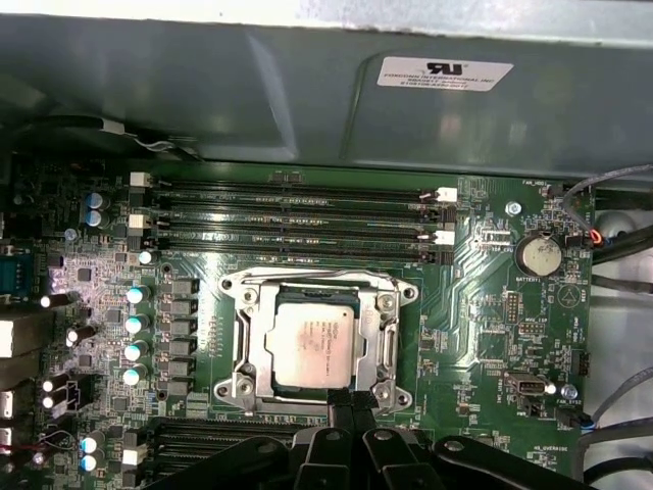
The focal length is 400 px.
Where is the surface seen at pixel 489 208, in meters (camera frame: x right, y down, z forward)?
(0.085, -0.022, 0.210)

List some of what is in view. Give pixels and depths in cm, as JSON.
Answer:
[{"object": "lowered cpu cover", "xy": [380, 337], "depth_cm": 20.3}]

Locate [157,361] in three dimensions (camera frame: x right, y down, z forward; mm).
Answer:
(-88, 58, 209)

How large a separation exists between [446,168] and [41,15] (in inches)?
6.94

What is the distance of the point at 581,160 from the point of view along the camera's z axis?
17.8 cm

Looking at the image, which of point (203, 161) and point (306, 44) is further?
point (203, 161)

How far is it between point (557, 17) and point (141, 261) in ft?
0.636

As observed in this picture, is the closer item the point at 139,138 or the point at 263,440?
the point at 263,440

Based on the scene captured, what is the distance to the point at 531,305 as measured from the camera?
21.1cm

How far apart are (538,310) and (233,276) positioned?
160mm

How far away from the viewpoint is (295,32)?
0.204 ft

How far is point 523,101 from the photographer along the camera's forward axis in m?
0.113

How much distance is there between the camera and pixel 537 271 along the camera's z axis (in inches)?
8.04

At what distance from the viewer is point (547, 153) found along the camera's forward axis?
0.169m

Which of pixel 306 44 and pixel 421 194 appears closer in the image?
pixel 306 44

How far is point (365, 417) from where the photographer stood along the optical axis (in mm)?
130

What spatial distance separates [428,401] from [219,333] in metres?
0.114

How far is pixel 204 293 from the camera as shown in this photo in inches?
8.23
